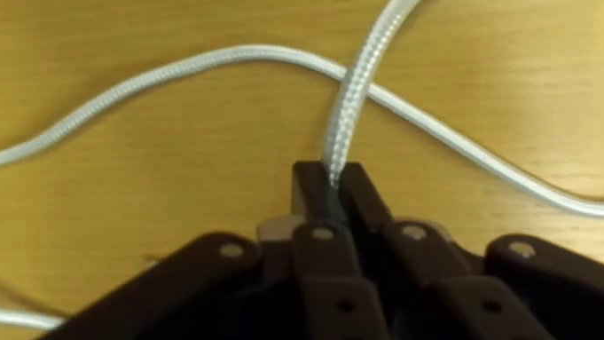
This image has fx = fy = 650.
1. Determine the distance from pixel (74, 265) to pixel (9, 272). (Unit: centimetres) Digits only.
3.6
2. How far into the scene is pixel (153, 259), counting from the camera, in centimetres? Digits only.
28.3
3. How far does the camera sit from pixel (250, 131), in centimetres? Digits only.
26.3
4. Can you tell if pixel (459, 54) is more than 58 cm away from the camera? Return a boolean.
False
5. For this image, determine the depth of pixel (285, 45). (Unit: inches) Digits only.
9.9
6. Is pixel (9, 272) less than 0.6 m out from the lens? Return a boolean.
True
